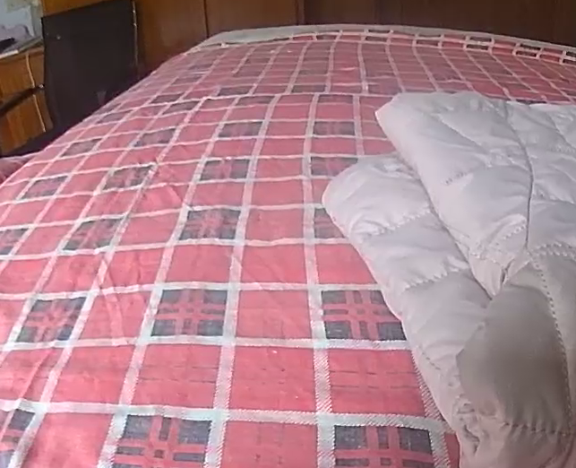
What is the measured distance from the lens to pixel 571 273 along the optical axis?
16.2 cm

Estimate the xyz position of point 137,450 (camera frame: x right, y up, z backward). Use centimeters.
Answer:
(-6.8, -9.0, -22.2)

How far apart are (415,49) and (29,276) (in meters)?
0.802

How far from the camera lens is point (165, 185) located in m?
0.471

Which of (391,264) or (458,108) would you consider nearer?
(391,264)

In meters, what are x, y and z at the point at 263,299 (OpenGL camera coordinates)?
(-0.014, -0.037, -0.313)

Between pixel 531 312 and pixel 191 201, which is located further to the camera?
pixel 191 201

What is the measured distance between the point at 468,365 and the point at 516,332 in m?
0.017

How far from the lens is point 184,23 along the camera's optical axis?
7.112 ft

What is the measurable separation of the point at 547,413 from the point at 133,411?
18.5cm

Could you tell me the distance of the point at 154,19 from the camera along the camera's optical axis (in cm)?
216.6

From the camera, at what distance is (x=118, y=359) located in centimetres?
27.8

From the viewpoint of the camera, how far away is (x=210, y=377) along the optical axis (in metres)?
0.260

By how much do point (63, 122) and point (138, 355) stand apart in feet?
7.156

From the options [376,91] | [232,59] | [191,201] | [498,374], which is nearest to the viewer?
[498,374]

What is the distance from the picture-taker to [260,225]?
0.390 m

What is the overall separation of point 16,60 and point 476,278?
2589 mm

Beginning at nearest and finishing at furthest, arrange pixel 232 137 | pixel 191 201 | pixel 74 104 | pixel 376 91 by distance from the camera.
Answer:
pixel 191 201 → pixel 232 137 → pixel 376 91 → pixel 74 104

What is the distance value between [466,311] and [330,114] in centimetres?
44.0

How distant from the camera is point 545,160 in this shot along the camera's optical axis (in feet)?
0.847

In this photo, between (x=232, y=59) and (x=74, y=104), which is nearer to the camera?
(x=232, y=59)

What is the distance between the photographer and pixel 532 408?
136mm

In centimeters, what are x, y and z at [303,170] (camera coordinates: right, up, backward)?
(1.2, 5.4, -46.9)
